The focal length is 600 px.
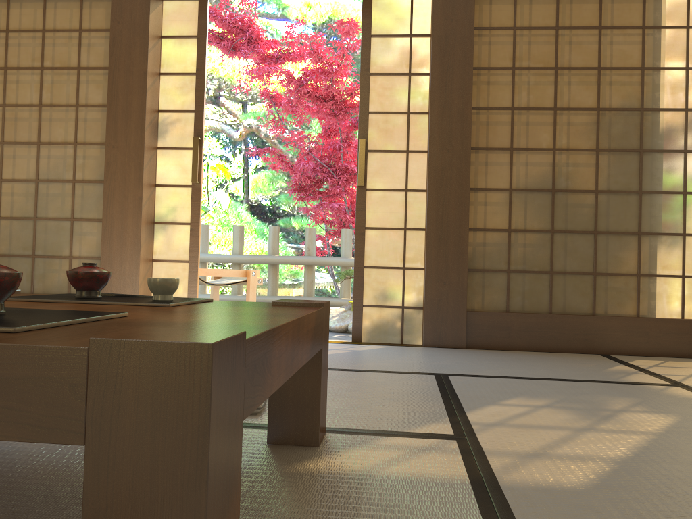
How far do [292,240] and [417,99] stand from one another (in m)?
6.37

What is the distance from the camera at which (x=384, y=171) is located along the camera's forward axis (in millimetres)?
3860

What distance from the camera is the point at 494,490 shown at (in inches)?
47.0

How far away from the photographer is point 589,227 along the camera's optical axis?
363 centimetres

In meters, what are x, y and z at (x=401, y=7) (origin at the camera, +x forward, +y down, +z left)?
(3.88, -1.63, -0.36)

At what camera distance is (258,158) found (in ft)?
32.8

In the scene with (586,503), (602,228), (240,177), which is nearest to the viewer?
(586,503)

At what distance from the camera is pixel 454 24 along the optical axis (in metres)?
3.64

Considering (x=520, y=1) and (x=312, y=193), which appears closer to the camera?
(x=520, y=1)

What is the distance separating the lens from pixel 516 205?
3.67 m

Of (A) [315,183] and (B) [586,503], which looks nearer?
(B) [586,503]

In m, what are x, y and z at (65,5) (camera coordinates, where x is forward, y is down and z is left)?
(3.97, -1.68, 1.86)

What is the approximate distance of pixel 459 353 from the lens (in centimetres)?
335

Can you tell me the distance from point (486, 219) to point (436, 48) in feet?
3.55

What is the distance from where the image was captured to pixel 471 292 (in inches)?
145

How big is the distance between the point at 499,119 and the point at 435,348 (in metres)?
1.45

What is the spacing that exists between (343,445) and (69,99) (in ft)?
11.2

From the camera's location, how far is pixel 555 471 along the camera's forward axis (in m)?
1.33

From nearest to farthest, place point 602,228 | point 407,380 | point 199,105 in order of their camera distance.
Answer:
point 407,380 < point 602,228 < point 199,105

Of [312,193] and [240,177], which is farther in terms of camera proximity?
[240,177]

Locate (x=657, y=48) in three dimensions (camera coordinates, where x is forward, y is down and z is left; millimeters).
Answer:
(3619, -1275, -1879)

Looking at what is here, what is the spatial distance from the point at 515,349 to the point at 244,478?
268 cm

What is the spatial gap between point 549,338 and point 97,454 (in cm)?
333
